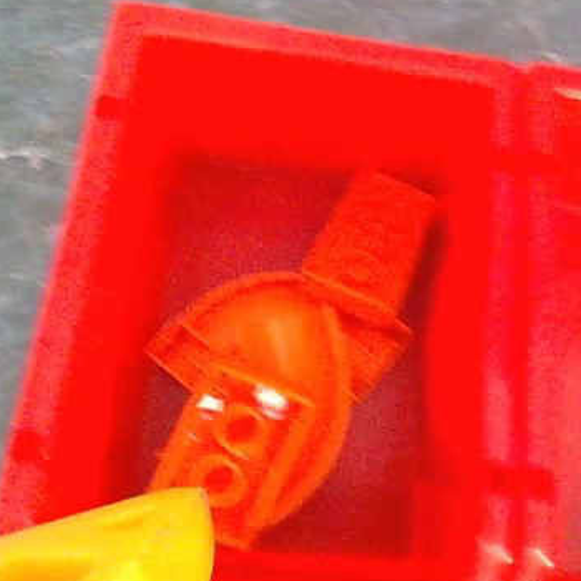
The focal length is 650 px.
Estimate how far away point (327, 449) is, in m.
0.202
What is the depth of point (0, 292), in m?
0.233
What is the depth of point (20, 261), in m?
0.237
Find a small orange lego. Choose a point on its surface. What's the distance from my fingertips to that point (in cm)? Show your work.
Where the fingertips would meet: at (395, 517), depth ≈ 9.4 cm
Small orange lego: at (274, 352), depth ≈ 21.3 cm
Ahead = object depth - fingertip depth = 21.3 - 9.4 = 11.9 cm
Right of the fingertips ≈ -3.8 cm
Down from the fingertips ≈ -0.9 cm
Total distance = √(ahead² + right² + down²) = √(11.9² + (-3.8)² + (-0.9)²) = 12.5 cm
